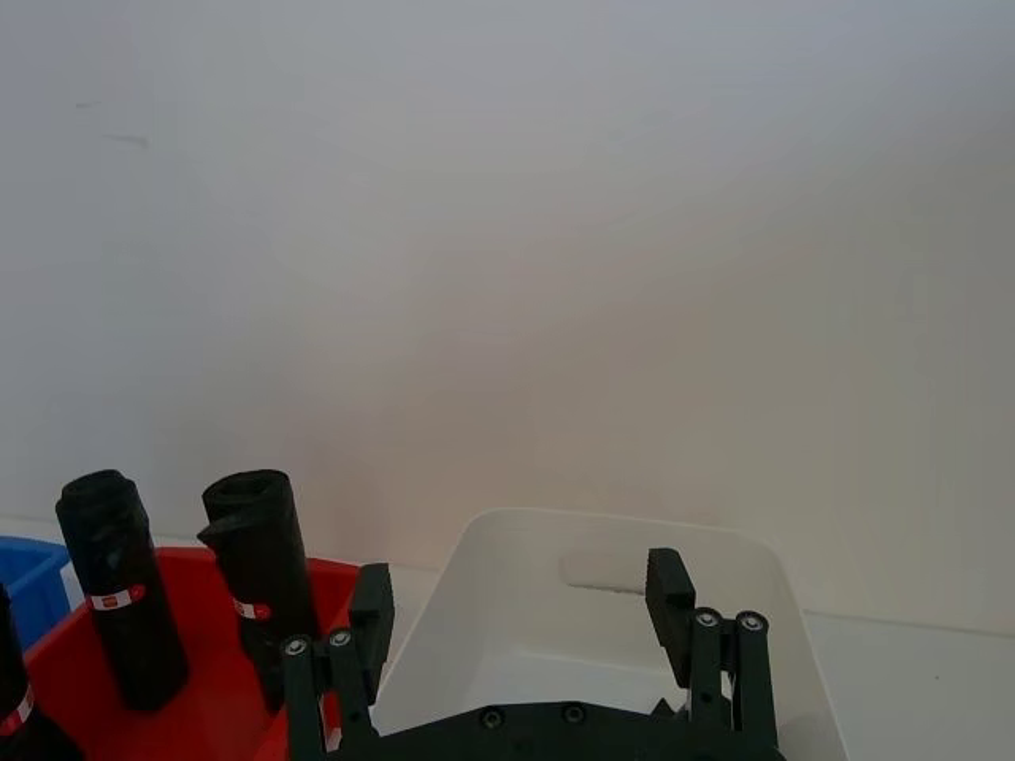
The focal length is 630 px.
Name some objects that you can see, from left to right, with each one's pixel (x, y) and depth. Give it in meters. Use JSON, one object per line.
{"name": "blue plastic bin", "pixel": [29, 569], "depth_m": 0.456}
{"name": "black rolled bag", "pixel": [102, 516], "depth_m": 0.352}
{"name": "red plastic bin", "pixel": [219, 714], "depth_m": 0.402}
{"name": "black rolled bag", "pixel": [252, 531], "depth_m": 0.339}
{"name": "white plastic bin", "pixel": [528, 606], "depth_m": 0.429}

